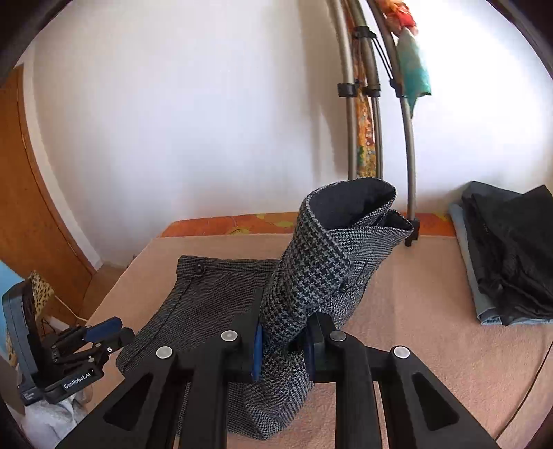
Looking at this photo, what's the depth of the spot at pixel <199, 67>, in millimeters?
293 mm
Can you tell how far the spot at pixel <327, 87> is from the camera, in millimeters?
299 mm
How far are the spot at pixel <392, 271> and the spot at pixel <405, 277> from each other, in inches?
0.9 in
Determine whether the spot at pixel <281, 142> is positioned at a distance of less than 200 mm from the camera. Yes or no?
no
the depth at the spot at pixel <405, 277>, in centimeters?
27.5 cm
